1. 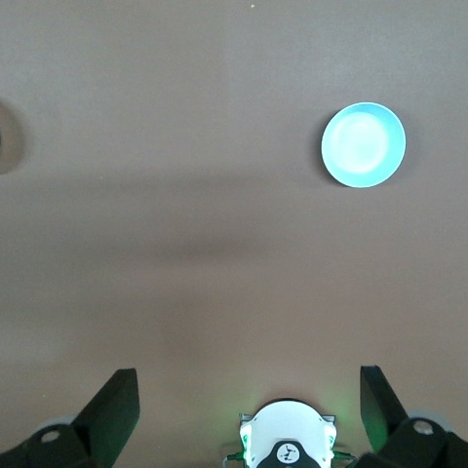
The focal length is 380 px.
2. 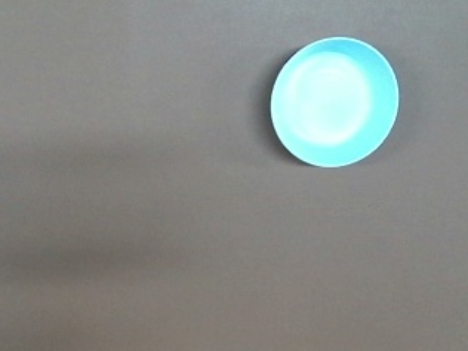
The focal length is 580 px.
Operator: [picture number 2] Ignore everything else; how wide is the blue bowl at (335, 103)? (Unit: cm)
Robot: 12.1 cm
